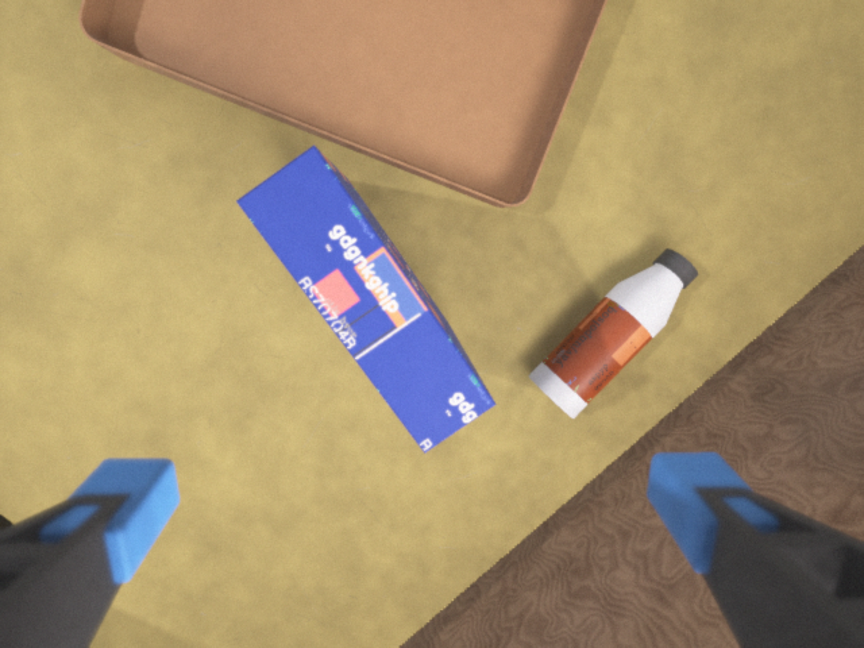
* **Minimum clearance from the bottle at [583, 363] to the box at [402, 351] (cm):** 7.2 centimeters
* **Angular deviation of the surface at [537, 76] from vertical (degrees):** 90°
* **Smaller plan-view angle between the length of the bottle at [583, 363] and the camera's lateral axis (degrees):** 47°
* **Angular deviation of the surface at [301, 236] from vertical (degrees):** 90°
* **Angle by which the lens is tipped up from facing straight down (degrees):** 11°
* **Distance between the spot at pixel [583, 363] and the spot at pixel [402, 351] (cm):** 21.2 centimeters
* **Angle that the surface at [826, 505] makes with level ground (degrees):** 90°
